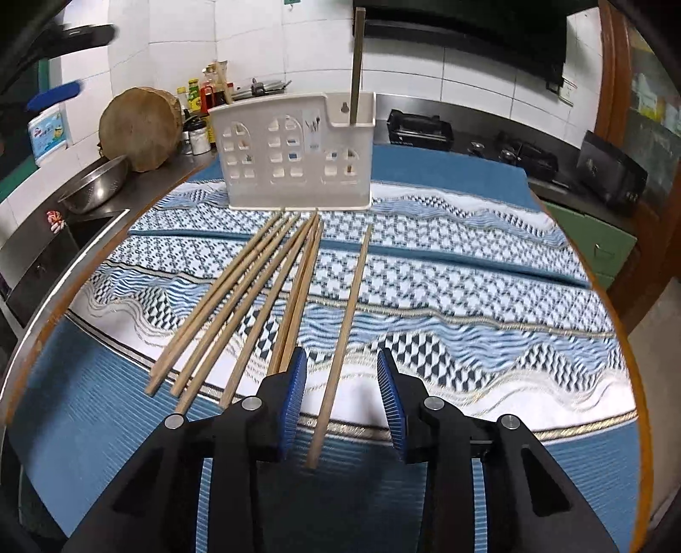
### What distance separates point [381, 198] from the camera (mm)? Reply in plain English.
About 333 millimeters from the camera.

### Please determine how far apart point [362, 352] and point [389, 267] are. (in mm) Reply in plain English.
roughly 94 millimeters

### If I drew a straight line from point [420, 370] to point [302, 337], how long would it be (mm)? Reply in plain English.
That's roughly 88 millimeters.

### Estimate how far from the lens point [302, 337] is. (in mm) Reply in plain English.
About 191 millimeters from the camera.

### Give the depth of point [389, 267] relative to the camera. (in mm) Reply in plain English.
About 242 millimeters from the camera.

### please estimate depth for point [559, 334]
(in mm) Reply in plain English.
178 millimeters or so.

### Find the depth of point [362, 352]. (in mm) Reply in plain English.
Roughly 181 millimeters from the viewpoint.

